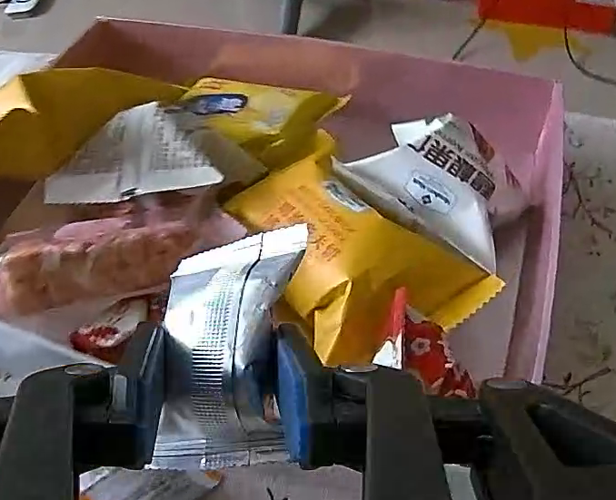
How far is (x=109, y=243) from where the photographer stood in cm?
23.4

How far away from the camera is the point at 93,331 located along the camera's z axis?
227 millimetres

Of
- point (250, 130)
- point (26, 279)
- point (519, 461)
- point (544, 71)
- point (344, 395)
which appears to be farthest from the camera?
point (544, 71)

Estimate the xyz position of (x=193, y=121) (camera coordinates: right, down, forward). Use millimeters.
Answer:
(-47, -54, 275)

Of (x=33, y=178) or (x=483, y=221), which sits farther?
(x=33, y=178)

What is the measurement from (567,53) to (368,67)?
2.385 feet

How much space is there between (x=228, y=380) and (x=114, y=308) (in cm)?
11.4

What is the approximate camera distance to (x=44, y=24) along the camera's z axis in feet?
3.356

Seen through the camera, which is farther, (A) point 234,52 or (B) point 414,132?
(A) point 234,52

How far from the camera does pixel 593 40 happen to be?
0.945 metres

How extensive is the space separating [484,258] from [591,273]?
0.240 ft

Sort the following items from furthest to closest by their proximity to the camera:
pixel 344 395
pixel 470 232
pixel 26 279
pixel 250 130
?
pixel 250 130
pixel 470 232
pixel 26 279
pixel 344 395

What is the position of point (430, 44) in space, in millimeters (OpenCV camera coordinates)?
(185, -299, 953)

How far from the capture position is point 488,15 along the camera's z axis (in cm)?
97.9

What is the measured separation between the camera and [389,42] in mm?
960

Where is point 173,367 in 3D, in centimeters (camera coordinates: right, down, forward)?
(-2.7, 2.5, 13.6)

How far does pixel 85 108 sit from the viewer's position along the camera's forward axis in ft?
0.877

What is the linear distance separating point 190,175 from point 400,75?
4.86 inches

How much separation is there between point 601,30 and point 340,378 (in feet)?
3.334

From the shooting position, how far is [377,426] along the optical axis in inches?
3.33

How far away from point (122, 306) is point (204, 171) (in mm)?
61

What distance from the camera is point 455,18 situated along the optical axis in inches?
38.87
